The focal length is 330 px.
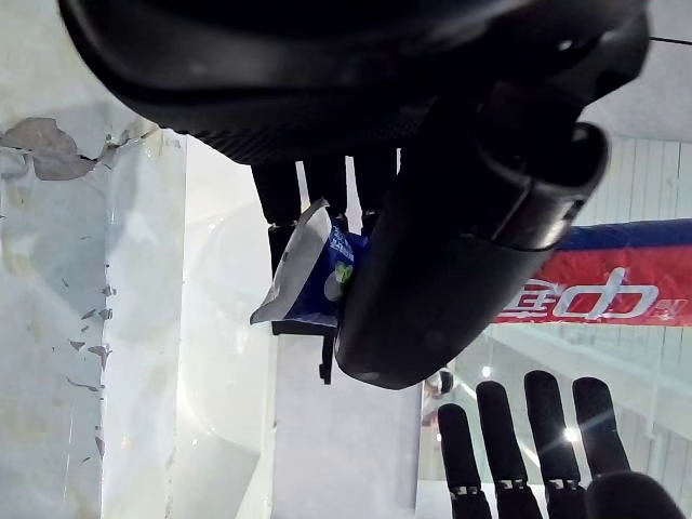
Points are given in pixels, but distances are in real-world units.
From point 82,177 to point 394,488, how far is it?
2.233ft

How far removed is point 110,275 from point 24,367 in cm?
4.9

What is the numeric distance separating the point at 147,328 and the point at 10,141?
0.108 metres

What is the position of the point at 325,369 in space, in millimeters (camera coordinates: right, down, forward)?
(-57, 151, 513)

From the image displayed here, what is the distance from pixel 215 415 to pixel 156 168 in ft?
1.401

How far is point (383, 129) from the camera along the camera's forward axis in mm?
60

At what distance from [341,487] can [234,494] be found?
0.779 feet

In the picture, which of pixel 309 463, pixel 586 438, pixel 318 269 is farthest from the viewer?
pixel 309 463

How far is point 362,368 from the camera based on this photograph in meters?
0.075

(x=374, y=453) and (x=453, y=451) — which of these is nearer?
(x=453, y=451)

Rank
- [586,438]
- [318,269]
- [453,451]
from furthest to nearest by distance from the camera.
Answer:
[453,451] → [586,438] → [318,269]

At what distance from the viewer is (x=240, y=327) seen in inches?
19.72

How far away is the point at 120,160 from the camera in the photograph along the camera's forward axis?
0.161 metres

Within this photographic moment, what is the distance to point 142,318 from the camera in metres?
0.186

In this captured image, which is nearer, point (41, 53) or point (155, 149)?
point (41, 53)

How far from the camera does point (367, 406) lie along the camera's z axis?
2.036 ft

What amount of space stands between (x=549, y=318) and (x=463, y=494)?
111mm

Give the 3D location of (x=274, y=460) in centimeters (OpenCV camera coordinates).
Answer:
(-16.6, 35.2, 61.6)

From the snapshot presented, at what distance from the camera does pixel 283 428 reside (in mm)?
617

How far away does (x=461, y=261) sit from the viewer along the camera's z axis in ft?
0.165

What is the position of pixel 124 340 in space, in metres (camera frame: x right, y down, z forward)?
(-0.125, 0.035, 0.172)

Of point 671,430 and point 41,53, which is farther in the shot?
point 671,430

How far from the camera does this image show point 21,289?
134 mm
